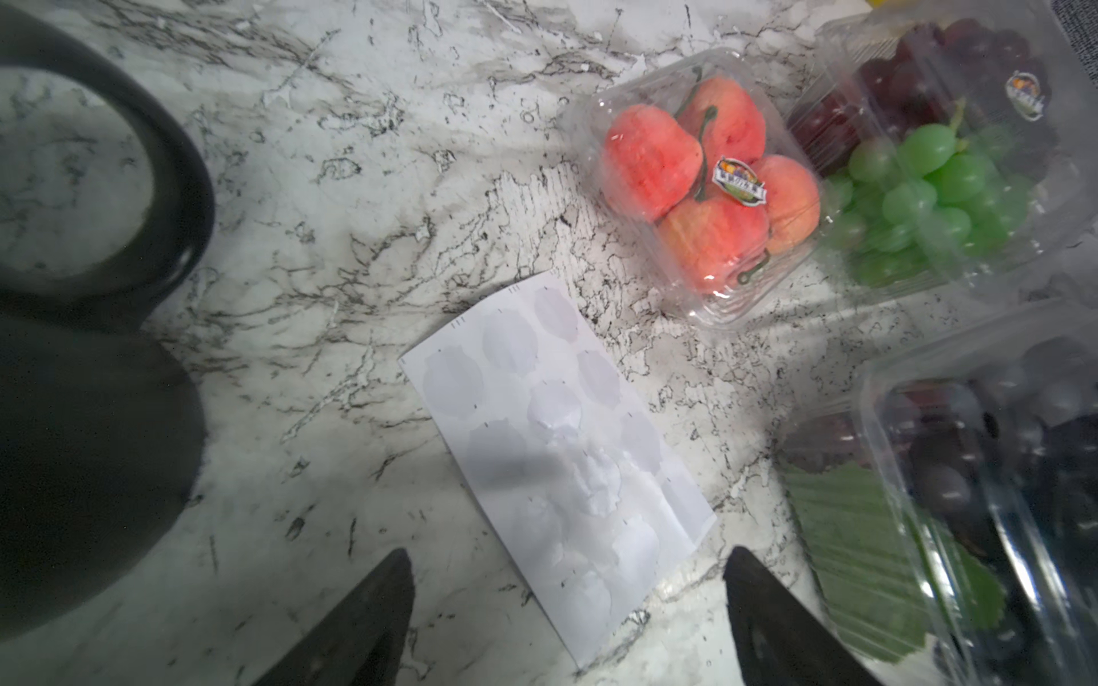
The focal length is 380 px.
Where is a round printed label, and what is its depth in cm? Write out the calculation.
Position in the image: (734, 175)
Endpoints: (717, 163), (765, 200)
Size in the image = √((765 - 717)² + (200 - 163)²) = 61 px
True size ≈ 2.3 cm
Depth = focal length × true size / size in the image = 380 × 2.3 / 61 = 14.3 cm
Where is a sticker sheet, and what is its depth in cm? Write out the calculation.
Position in the image: (596, 508)
Endpoints: (474, 306), (647, 593)
Size in the image = √((647 - 474)² + (593 - 306)²) = 335 px
True size ≈ 11.7 cm
Depth = focal length × true size / size in the image = 380 × 11.7 / 335 = 13.3 cm
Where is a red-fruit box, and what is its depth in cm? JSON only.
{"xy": [688, 151], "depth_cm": 14.6}
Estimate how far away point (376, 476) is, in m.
0.12
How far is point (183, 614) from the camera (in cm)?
10.3
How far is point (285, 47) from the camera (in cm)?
14.6
